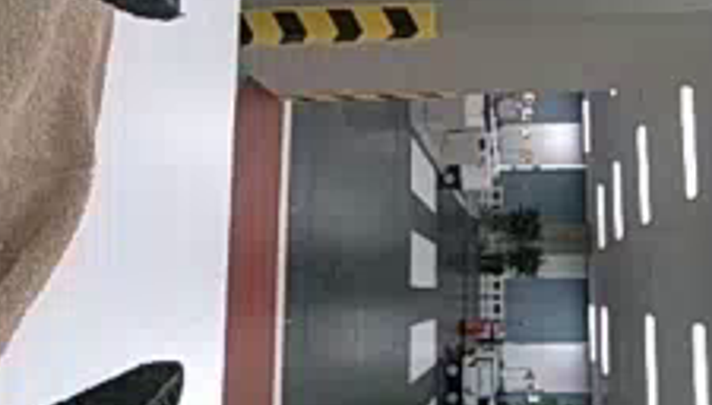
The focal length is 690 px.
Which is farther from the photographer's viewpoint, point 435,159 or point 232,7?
point 435,159

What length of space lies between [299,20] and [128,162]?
6.406ft

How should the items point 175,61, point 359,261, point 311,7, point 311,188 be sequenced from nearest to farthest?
point 175,61, point 311,7, point 311,188, point 359,261

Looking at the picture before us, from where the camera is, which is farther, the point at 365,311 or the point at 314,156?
the point at 365,311

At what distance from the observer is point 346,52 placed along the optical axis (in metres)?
2.48

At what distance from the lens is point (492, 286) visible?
9.78 metres

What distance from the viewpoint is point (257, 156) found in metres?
2.96

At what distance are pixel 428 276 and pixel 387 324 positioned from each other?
89.31 inches

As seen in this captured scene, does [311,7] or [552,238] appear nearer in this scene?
[311,7]

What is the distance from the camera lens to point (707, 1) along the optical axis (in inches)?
79.98

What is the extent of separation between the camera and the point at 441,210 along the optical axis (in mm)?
8928

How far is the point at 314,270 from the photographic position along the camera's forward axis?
3750 millimetres

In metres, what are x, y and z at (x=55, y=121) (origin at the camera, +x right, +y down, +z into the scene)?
(-0.166, -0.046, 0.411)

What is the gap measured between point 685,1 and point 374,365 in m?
3.67

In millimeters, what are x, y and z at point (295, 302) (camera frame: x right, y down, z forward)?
(-279, 485, 3434)

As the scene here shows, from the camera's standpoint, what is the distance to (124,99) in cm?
49.0

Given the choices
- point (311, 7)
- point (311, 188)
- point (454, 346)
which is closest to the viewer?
point (311, 7)

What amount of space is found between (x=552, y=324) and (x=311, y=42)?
26.658ft

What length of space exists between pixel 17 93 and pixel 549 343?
9889 millimetres

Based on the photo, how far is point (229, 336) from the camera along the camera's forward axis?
2.69 metres

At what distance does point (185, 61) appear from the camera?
571 mm

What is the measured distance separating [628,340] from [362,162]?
18.764 ft

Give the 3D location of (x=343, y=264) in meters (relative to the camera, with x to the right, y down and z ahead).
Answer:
(-0.064, 0.383, 4.342)
